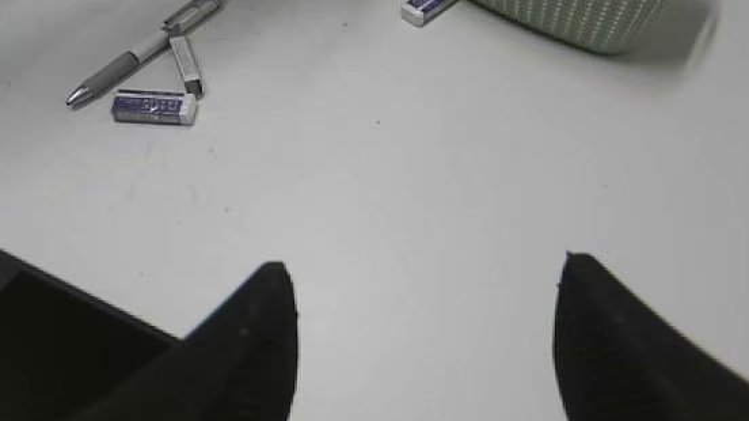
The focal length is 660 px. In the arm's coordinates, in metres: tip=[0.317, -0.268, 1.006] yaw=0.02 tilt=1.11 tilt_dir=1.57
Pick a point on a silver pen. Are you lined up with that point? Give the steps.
Silver pen: pixel (204, 6)
Going straight down, the gripper lands: below the picture
Error right in the picture ≈ -0.151 m
Error up in the picture ≈ 0.353 m
Picture right, in the arm's axes = (cos(yaw), sin(yaw)) = (cos(0.02), sin(0.02)) = (1.000, 0.020)
Picture up, in the arm's axes = (-sin(yaw), cos(yaw)) = (-0.020, 1.000)
Move = error right * picture right + error up * picture up = -0.151 * (1.000, 0.020) + 0.353 * (-0.020, 1.000) = (-0.158, 0.350) m
Target = tip + move = (0.317, -0.268) + (-0.158, 0.350) = (0.159, 0.082) m
Length of the move = sqrt((-0.158)^2 + 0.350^2) = 0.384 m
Lined up (within 0.02 m)? 0.384 >= 0.02, so no
